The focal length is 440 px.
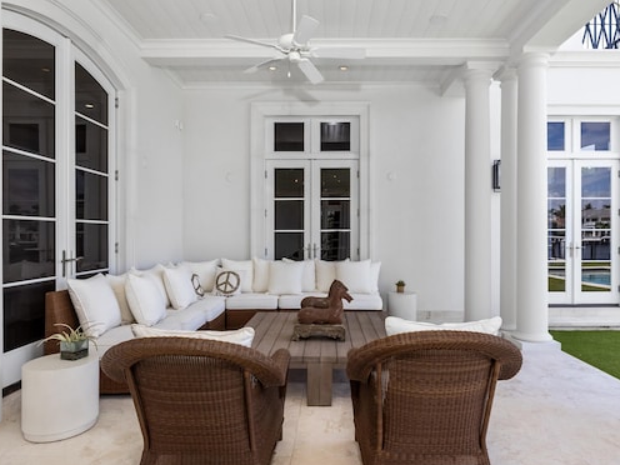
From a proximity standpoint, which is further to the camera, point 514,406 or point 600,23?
point 600,23

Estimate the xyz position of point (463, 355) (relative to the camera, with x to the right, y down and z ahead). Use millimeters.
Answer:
(622, 502, 1801)

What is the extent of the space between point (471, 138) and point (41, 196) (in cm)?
457

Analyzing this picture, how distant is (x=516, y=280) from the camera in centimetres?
494

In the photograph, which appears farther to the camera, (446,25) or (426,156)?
(426,156)

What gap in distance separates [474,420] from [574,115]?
6.01 metres

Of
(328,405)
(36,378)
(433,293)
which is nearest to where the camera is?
(36,378)

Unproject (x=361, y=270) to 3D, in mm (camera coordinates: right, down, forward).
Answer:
(665, 494, 5702)

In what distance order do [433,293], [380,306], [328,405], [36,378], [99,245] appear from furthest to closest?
1. [433,293]
2. [380,306]
3. [99,245]
4. [328,405]
5. [36,378]

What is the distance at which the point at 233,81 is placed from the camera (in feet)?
20.7

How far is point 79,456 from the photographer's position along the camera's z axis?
243cm

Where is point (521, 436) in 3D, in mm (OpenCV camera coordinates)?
(1314, 1270, 2740)

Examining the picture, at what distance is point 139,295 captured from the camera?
146 inches

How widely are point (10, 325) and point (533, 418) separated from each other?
374 centimetres

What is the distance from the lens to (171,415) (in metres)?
1.84

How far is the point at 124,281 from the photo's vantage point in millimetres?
3917

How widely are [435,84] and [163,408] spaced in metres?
5.91

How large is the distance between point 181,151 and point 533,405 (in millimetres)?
5294

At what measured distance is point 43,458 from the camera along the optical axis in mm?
2408

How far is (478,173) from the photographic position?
5.31 m

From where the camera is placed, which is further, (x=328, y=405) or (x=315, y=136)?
(x=315, y=136)

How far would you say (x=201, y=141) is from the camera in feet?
21.3

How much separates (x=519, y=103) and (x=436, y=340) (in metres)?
4.09
